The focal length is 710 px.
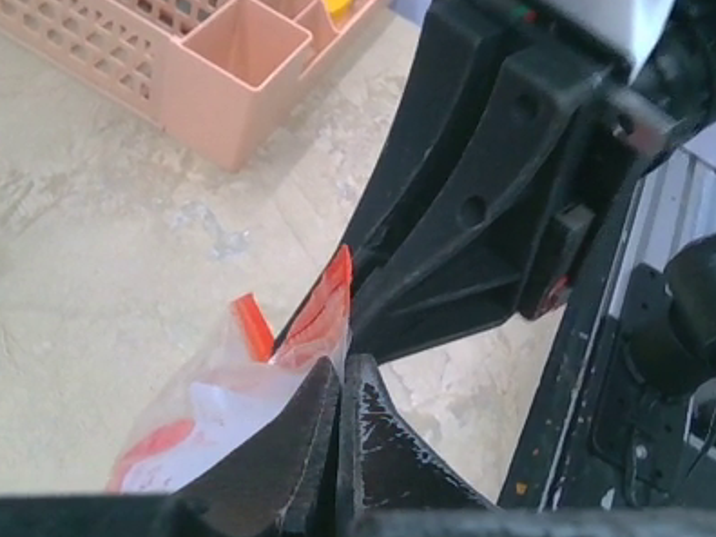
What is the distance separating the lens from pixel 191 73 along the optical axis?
0.48 m

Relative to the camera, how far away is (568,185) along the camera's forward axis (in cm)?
20.0

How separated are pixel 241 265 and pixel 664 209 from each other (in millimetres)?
425

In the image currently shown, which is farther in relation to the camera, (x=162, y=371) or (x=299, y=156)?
(x=299, y=156)

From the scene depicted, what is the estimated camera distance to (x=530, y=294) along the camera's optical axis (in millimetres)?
234

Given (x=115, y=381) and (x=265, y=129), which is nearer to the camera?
(x=115, y=381)

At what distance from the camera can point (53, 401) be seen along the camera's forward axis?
0.41 m

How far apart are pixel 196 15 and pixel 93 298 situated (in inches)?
9.69

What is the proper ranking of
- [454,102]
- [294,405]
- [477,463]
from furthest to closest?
[477,463]
[454,102]
[294,405]

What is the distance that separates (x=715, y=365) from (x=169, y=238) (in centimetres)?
38.3

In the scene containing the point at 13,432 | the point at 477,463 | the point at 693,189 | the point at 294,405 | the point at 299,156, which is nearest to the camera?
the point at 294,405

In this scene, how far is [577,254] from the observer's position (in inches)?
8.80

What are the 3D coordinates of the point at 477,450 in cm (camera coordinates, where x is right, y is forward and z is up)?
(8.1, 47.9, -12.4)

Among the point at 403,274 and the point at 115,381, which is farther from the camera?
the point at 115,381

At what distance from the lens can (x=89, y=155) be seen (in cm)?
50.9

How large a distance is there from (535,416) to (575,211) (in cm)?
32.8

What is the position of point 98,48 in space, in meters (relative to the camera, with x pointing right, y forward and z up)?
(-0.188, 0.512, 0.160)

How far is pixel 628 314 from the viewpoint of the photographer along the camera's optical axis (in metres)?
0.58

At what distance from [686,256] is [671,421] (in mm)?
140

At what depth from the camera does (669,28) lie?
220 millimetres

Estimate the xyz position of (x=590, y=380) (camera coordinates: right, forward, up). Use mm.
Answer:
(178, 537, -86)

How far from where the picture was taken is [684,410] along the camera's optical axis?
539 millimetres

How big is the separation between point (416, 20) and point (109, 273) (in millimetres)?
462
